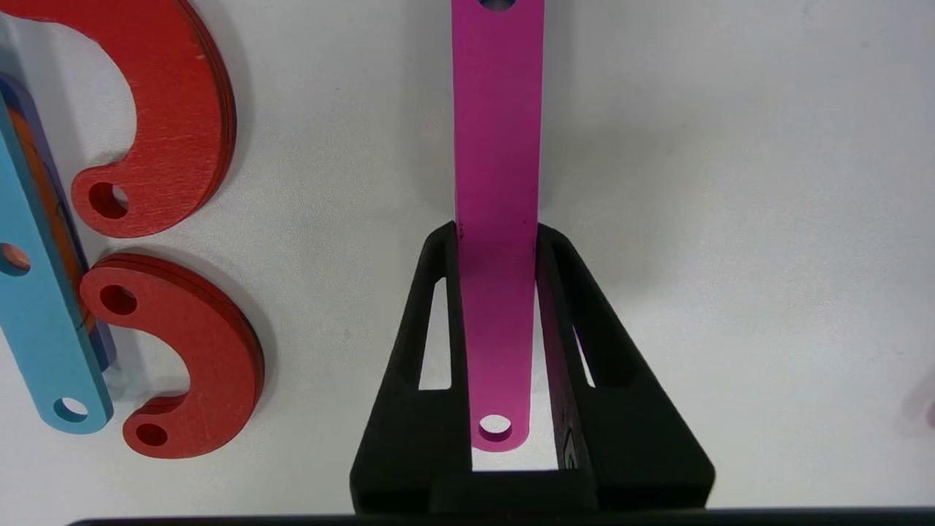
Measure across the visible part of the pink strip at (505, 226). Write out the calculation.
Real size: about 1.9 cm
Endpoints: (456, 226), (537, 226)
Size in the image = 537 - 456 = 81 px
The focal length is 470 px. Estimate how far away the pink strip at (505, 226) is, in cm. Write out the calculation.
Distance = focal length * real size / size in the image = 470 * 1.9 / 81 = 11.0 cm
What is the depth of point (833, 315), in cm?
14.4
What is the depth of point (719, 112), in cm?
11.9
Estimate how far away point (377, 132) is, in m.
0.121
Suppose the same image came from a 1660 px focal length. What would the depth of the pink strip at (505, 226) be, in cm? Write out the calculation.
Distance = focal length * real size / size in the image = 1660 * 1.9 / 81 = 38.9 cm
